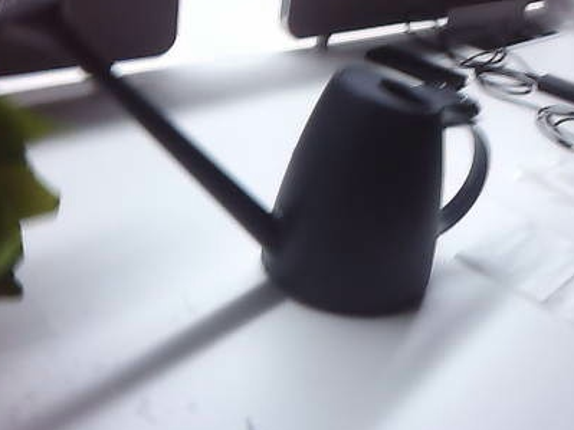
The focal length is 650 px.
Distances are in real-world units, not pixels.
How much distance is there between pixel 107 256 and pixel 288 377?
183 mm

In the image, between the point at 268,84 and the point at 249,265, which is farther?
the point at 268,84

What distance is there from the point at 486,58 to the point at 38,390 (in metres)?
0.999

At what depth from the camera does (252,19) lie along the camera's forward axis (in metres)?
1.126

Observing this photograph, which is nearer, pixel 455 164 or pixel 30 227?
pixel 30 227

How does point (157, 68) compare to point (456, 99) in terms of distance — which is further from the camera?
point (157, 68)

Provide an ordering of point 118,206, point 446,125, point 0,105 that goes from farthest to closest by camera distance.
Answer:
point 118,206 > point 446,125 > point 0,105

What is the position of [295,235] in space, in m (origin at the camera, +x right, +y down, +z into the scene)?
(0.007, 0.015, 0.492)

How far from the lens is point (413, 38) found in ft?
3.982

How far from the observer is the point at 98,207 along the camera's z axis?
0.592 m

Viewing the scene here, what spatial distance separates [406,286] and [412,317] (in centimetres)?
2.8

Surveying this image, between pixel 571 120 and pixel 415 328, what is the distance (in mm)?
626

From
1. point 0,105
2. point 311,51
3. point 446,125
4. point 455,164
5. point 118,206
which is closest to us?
point 0,105

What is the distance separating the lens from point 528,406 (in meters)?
0.453

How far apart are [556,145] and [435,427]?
58.2 cm

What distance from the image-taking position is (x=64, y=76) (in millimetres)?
811

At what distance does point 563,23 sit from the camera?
4.875ft

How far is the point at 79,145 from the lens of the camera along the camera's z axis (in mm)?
680

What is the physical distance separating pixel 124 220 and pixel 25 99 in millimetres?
252

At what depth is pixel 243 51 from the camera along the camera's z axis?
3.240ft

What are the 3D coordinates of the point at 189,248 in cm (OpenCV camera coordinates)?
(-8.1, 2.8, 56.0)

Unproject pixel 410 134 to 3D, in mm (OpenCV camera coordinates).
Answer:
(86, -57, 451)

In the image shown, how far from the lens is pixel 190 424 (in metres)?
0.406
